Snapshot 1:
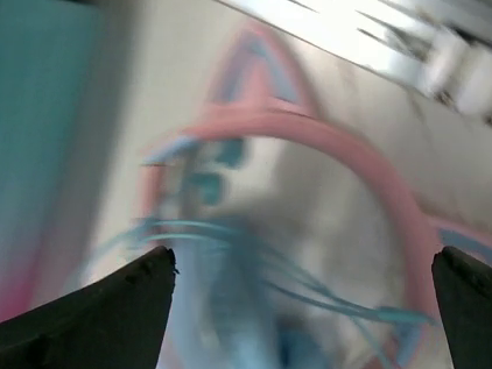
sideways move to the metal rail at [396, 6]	right by 5 centimetres
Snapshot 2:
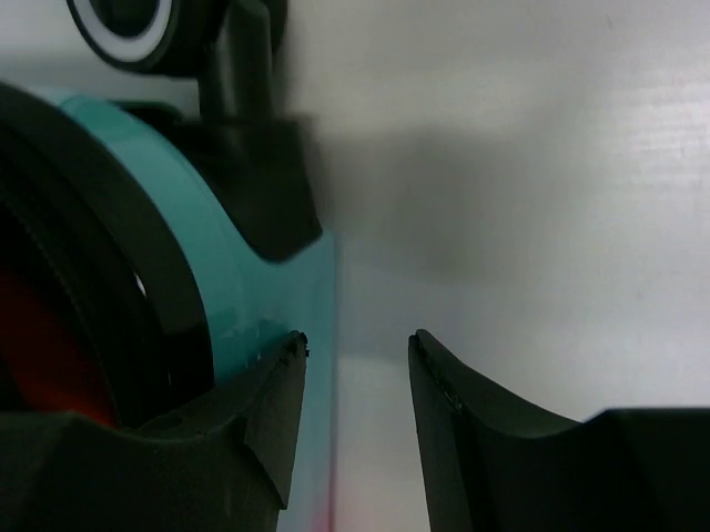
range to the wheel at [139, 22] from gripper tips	11 centimetres
